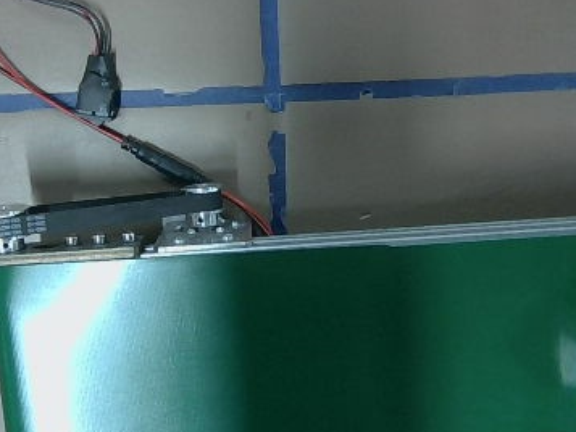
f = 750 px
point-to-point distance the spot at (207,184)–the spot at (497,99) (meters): 0.174
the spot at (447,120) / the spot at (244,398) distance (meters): 0.195
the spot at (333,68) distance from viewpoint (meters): 0.426
